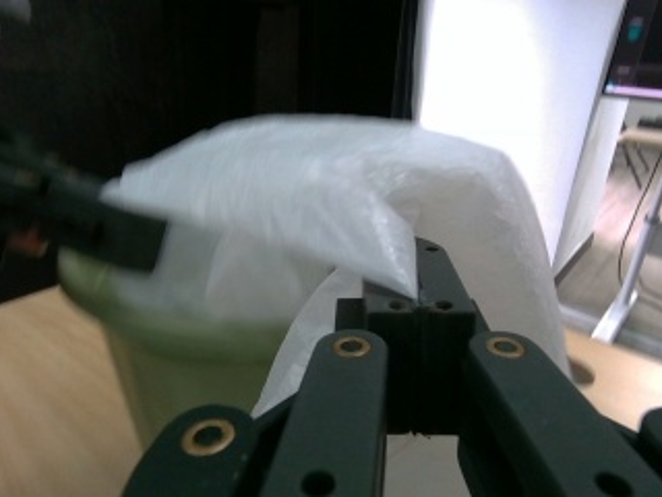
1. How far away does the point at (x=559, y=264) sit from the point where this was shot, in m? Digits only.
1.82
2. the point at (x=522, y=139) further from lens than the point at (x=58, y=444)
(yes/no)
yes
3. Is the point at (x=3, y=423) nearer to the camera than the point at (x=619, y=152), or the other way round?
point at (x=3, y=423)
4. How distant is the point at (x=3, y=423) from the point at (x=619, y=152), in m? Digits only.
4.65
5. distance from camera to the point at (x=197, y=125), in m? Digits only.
1.44
